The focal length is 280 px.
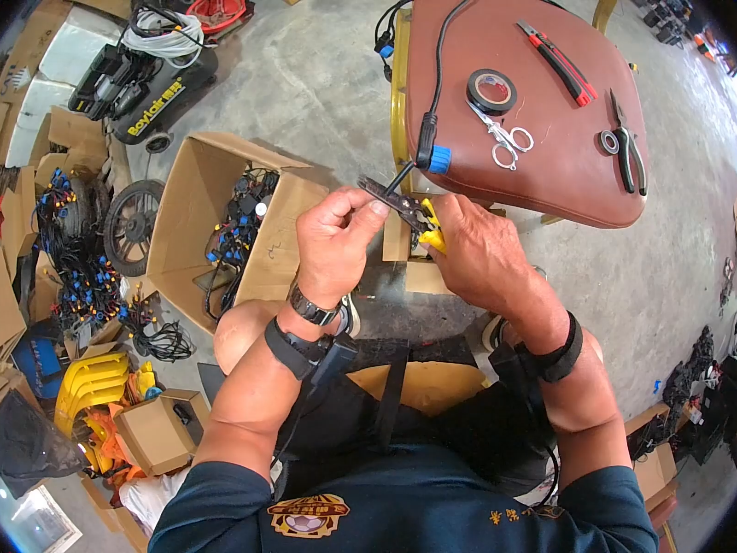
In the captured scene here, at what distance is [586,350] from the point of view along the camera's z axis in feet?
0.740

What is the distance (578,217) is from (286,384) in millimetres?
415

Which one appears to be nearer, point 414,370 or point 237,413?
point 237,413

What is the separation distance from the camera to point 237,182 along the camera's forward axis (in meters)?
0.785

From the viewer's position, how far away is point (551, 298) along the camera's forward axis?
23.4cm

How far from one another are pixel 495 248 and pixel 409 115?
191mm

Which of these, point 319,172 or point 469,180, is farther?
point 319,172

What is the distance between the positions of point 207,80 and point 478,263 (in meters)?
1.151

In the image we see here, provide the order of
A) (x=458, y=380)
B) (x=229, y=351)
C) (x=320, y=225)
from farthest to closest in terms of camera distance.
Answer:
(x=458, y=380)
(x=229, y=351)
(x=320, y=225)

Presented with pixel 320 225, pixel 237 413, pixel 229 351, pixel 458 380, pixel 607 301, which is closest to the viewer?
pixel 320 225

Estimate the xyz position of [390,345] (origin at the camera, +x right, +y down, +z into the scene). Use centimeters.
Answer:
(6.1, 18.7, 75.4)

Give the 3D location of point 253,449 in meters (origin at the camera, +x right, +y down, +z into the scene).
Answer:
(-0.129, 0.197, 0.258)

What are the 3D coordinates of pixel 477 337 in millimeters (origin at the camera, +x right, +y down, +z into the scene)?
(309, 171, 745)

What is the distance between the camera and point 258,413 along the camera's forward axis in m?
0.282

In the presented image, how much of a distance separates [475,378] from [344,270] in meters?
0.384

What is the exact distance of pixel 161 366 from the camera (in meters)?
1.047

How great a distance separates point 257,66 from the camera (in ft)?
2.428

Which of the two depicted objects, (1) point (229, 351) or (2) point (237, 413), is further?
(1) point (229, 351)

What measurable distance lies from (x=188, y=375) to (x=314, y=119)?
112.7 cm

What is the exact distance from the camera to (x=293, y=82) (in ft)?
2.408

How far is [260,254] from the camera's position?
53.1 cm

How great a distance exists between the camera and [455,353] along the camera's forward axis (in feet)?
2.221

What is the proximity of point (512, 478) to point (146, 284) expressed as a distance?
4.134ft
